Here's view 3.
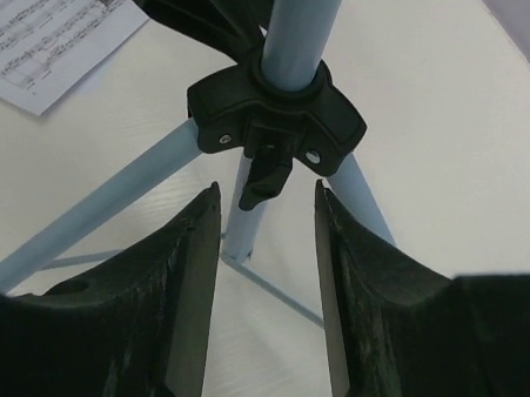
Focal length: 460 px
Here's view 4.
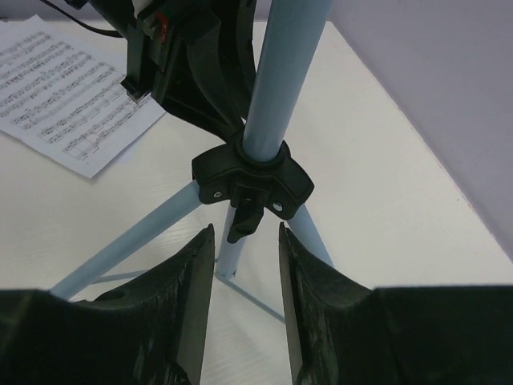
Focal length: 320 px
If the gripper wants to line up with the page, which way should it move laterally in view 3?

Left

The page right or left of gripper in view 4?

Left

